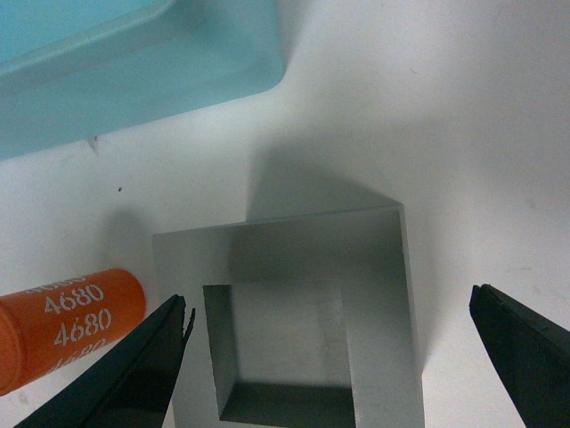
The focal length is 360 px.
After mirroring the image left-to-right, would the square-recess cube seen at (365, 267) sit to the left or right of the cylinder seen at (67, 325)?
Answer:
Left
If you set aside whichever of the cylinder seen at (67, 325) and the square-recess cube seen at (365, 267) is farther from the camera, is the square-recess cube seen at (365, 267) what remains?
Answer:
Yes
